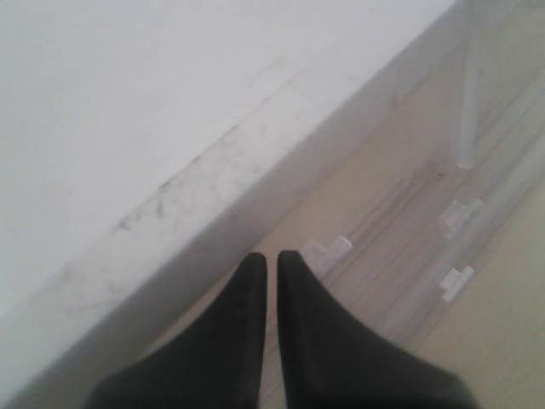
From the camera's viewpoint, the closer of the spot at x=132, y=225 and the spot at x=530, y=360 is the spot at x=132, y=225.
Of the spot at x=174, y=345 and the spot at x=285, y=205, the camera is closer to the spot at x=174, y=345.
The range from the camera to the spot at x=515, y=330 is 11 in.
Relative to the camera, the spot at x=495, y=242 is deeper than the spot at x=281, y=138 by 8 in.
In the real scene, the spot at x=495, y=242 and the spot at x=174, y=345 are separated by 12 in, point to point.
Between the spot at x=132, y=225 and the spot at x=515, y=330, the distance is 10 in.
